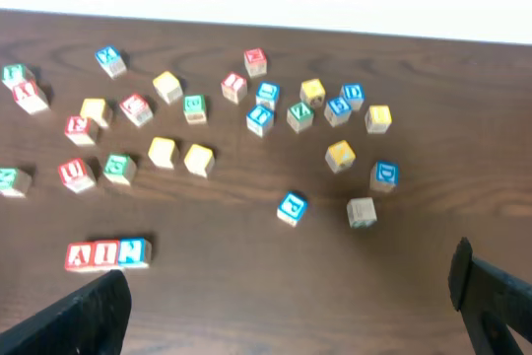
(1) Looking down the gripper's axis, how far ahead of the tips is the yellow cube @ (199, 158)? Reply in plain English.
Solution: Projected onto the approach axis, the distance from the fingertips to the yellow cube @ (199, 158) comes to 34.1 centimetres.
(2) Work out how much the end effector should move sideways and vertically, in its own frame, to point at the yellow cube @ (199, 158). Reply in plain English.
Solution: The alignment correction needed for the yellow cube @ (199, 158) in the end effector's frame is 12.0 centimetres to the left and 9.1 centimetres down.
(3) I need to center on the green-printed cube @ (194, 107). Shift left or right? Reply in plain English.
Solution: Horizontally, the green-printed cube @ (194, 107) is offset from the gripper to the left.
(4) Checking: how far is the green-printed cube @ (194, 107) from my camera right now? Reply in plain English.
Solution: The camera is separated from the green-printed cube @ (194, 107) by 47.8 centimetres.
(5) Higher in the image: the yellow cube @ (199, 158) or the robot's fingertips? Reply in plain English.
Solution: The yellow cube @ (199, 158) is higher in the image.
